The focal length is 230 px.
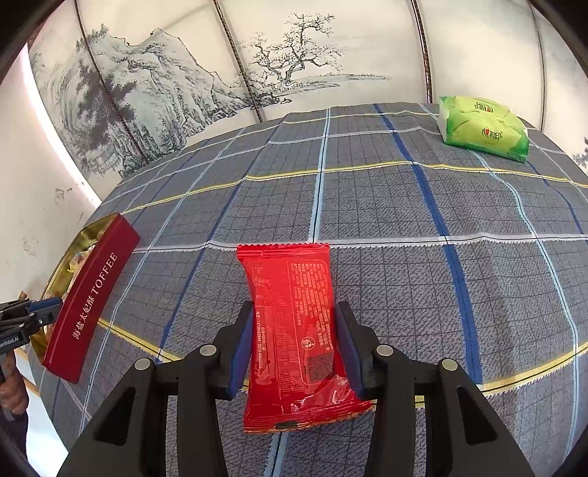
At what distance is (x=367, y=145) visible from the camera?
0.870 ft

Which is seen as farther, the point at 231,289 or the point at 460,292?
the point at 231,289

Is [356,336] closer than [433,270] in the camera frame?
Yes

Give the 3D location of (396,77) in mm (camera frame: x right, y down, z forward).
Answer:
(264, -445, 415)

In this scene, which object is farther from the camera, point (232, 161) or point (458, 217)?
point (232, 161)

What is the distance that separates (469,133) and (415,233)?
0.621ft

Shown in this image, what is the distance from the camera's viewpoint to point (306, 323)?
0.111 meters

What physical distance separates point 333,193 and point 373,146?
0.112 meters

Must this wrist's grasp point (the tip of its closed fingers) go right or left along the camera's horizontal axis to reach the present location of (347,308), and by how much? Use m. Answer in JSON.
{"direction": "right", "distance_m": 0.025}

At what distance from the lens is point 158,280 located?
19.8 cm

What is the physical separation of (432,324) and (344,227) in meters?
0.100

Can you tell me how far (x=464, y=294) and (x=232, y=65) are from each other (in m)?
0.711

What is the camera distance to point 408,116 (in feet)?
1.033

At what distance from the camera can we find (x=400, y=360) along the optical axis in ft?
0.223

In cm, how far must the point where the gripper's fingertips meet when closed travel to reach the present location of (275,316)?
2.1

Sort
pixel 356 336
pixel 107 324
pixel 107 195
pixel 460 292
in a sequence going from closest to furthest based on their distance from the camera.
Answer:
pixel 356 336 → pixel 460 292 → pixel 107 324 → pixel 107 195

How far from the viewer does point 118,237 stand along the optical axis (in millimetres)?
232

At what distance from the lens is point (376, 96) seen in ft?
1.551

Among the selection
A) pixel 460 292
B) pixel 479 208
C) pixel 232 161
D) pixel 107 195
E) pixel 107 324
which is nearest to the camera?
pixel 460 292

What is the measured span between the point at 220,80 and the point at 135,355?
69.0 centimetres

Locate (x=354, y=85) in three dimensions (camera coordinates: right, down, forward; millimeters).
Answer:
(155, -428, 465)

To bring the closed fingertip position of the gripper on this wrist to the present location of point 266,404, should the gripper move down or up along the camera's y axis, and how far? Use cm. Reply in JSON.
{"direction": "down", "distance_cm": 3.7}

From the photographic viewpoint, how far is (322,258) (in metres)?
0.135

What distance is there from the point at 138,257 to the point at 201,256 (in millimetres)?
118

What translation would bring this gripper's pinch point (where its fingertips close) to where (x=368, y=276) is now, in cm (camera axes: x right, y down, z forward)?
(4.8, -1.8, 1.4)

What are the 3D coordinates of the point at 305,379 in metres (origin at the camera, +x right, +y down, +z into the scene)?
(0.005, 0.063, 0.095)

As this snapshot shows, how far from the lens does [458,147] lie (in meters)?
0.217
